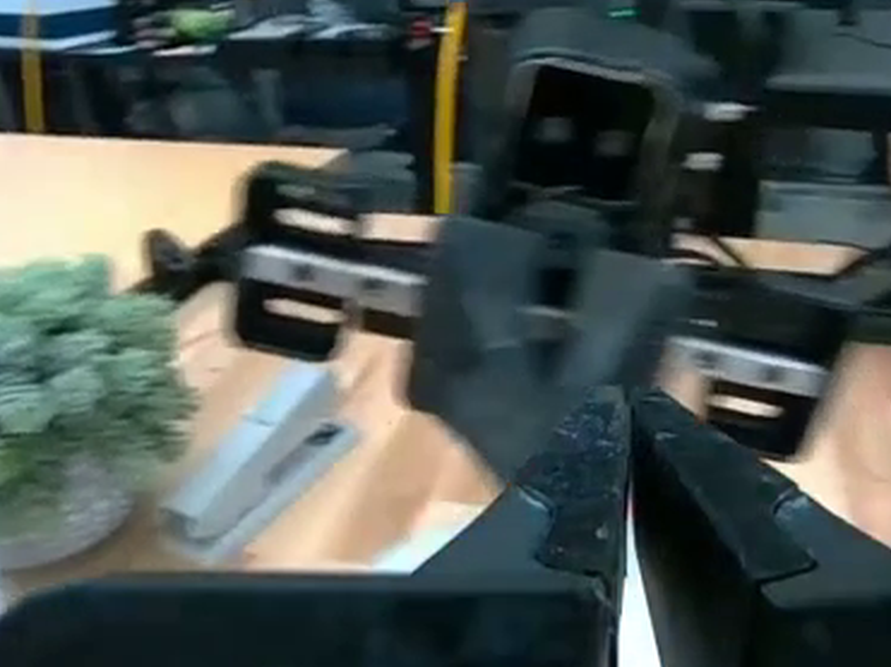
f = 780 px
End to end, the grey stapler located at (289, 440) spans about 11.4 cm.
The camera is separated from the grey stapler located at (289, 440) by 41.3 cm.
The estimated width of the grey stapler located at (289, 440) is 4.8 cm.
